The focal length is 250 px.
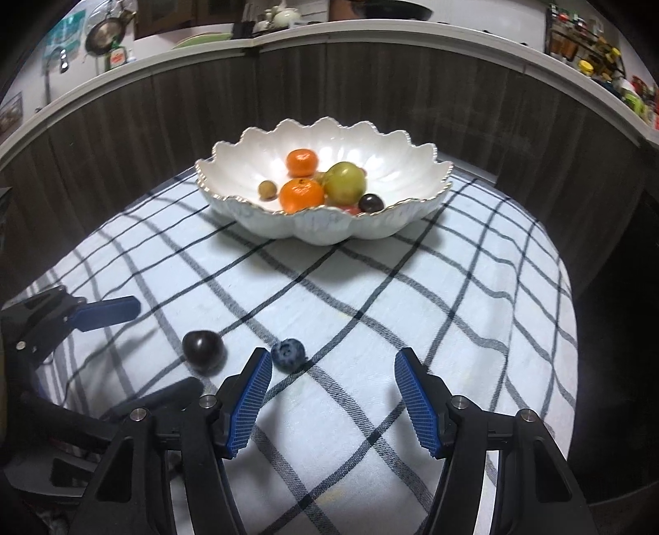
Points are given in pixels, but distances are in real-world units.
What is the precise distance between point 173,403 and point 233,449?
0.06m

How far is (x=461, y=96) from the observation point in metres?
0.45

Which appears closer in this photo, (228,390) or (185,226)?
(228,390)

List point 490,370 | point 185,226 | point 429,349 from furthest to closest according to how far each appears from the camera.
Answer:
point 185,226, point 429,349, point 490,370

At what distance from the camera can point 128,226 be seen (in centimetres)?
26.2

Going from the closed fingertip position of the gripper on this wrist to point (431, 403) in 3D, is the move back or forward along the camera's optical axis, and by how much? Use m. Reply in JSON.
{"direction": "back", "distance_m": 0.053}

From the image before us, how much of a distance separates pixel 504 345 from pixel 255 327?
176mm

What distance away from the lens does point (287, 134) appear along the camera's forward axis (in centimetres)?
33.6

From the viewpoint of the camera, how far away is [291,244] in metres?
0.24

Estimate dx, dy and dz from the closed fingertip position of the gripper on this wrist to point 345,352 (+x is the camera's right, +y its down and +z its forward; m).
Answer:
(0.007, 0.008, 0.033)

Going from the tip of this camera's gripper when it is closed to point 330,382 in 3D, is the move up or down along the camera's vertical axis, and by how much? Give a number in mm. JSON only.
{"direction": "down", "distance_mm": 24}

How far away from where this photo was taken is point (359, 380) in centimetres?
14.9

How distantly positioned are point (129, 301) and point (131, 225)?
0.21 meters

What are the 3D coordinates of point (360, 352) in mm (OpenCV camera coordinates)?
(17, 44, 162)

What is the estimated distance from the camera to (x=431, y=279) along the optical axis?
20.6cm

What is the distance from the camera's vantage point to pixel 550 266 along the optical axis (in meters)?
0.22

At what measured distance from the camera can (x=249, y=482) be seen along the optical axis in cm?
10.2

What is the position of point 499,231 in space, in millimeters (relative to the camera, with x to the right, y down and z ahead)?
(204, -66, 260)

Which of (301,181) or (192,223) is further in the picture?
(192,223)

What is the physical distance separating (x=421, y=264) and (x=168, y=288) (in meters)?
0.23

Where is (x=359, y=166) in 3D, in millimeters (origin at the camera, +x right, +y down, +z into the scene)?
(38, -174, 344)

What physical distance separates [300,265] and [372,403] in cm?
13.0

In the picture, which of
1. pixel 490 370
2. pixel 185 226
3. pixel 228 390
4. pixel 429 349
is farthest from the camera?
pixel 185 226

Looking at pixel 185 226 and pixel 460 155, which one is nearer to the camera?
pixel 185 226

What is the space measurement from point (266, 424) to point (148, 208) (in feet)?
1.15

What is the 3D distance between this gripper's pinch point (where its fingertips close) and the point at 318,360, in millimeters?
33

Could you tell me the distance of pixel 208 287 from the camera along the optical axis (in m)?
0.20
